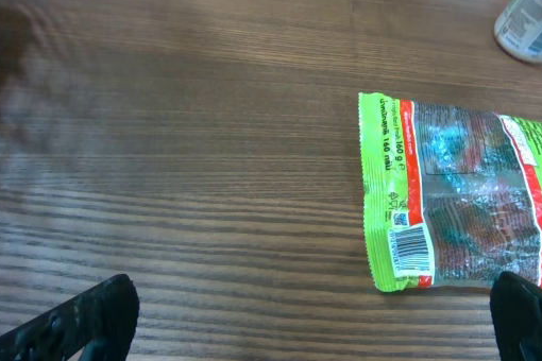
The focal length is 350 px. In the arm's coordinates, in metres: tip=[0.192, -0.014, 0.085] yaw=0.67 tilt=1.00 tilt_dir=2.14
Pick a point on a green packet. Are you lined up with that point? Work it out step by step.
Green packet: pixel (493, 196)
Spot straight below the gripper: (285, 330)
Gap right in the image ≈ 0.121 m
Gap up in the image ≈ 0.075 m
Image right, in the arm's axes = (cos(yaw), sin(yaw)) = (cos(0.67), sin(0.67)) = (0.784, 0.621)
Image up, in the arm's axes = (-sin(yaw), cos(yaw)) = (-0.621, 0.784)
Move = gap right × image right + gap up × image up = 0.121 × (0.784, 0.621) + 0.075 × (-0.621, 0.784) = (0.048, 0.134) m
Goal = tip + move = (0.192, -0.014) + (0.048, 0.134) = (0.240, 0.120) m
Length of the move = √(0.048² + 0.134²) = 0.142 m
Lined up (within 0.02 m)? 0.142 ≥ 0.02, so no
